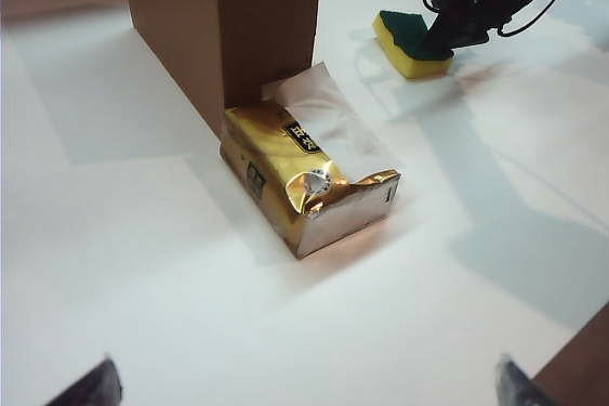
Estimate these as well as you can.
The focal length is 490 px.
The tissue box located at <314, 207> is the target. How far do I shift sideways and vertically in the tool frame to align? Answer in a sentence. To line the gripper up with the tissue box located at <314, 207> in its own frame, it should move 24 mm left and 117 mm down.
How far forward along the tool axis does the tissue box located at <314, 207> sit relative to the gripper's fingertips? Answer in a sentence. In the gripper's forward direction, the gap from the tips to the tissue box located at <314, 207> measures 250 mm.
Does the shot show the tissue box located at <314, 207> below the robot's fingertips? No.
